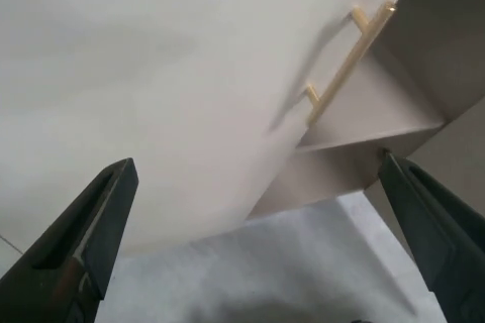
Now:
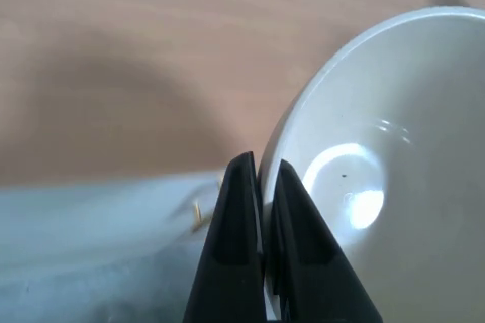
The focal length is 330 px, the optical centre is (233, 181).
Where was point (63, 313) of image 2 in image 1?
[155, 303]
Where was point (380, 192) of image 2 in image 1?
out of view
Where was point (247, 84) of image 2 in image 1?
out of view
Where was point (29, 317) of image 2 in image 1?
[122, 308]
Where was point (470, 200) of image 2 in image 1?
out of view
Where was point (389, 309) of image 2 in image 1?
out of view
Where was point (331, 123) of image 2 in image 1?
out of view
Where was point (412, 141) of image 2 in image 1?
out of view
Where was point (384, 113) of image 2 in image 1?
out of view
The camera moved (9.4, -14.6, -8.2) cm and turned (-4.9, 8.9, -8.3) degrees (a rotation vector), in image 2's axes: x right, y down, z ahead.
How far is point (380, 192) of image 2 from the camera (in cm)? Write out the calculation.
In image 1: out of view, so can't triangulate
Depth by eye: about 17.8 cm
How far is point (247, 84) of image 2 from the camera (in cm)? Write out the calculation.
In image 1: out of view, so can't triangulate
Depth by eye: about 24.2 cm
